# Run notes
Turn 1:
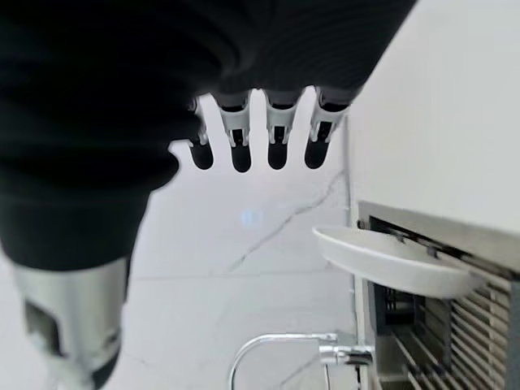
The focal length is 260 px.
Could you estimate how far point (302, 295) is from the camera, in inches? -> 21.0 in
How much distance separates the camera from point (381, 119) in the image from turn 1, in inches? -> 14.3 in
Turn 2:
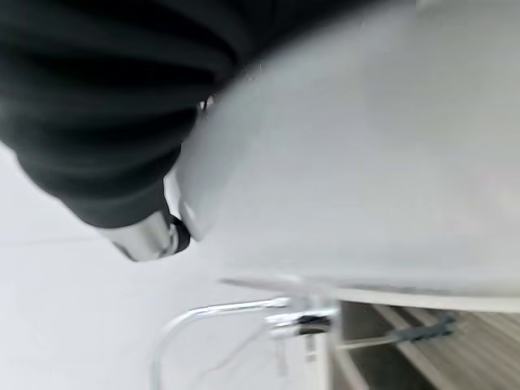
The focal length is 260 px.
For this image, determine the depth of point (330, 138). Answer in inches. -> 5.0 in
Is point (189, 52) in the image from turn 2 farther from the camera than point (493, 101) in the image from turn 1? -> No
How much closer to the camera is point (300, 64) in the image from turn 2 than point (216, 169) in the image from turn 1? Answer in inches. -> 17.3 in
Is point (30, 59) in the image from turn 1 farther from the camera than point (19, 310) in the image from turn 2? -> No
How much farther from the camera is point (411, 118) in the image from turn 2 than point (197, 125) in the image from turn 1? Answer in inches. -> 1.9 in
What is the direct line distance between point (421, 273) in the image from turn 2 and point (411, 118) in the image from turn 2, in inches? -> 2.7 in
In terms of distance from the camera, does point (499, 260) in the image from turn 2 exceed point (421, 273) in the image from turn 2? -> No
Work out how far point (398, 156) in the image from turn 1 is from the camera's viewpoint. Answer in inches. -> 12.3 in
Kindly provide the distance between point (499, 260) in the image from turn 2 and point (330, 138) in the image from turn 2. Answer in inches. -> 3.2 in
